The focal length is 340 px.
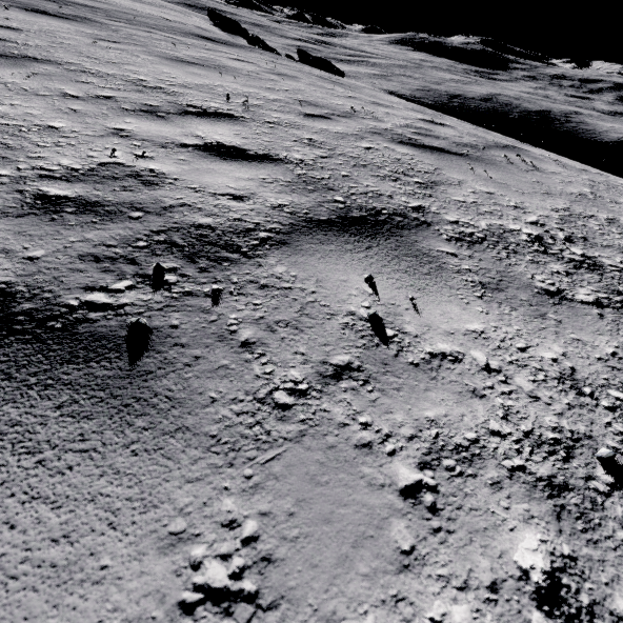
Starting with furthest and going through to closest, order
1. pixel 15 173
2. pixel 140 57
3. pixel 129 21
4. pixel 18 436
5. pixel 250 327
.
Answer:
pixel 129 21, pixel 140 57, pixel 15 173, pixel 250 327, pixel 18 436

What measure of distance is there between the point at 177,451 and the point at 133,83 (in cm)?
407

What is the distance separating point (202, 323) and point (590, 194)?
414 centimetres

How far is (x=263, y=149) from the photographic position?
254 cm

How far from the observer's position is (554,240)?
85.8 inches

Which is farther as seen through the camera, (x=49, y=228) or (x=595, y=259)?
(x=595, y=259)

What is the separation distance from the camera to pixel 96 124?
2297 millimetres

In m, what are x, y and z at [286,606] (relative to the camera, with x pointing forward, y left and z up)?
(0.57, 0.04, -0.50)

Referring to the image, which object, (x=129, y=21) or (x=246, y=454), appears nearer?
(x=246, y=454)

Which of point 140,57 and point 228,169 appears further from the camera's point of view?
point 140,57

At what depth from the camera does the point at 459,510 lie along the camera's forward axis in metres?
0.74

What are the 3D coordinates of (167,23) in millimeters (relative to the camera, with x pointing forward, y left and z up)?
(10940, 4577, 9171)

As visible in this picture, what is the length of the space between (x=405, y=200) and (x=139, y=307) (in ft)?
5.98

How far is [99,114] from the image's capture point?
249 cm

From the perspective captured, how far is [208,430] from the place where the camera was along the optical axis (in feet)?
2.57

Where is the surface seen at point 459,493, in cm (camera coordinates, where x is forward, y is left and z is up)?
(77, -34, -42)

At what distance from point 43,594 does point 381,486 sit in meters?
0.62

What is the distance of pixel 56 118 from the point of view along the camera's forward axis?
2249 mm

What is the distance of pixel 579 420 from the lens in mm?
1011

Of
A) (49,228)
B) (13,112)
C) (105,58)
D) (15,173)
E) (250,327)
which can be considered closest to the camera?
(250,327)

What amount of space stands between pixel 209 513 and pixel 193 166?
6.33 feet

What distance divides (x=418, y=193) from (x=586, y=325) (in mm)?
1402

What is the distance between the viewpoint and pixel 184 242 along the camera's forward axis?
4.52 feet
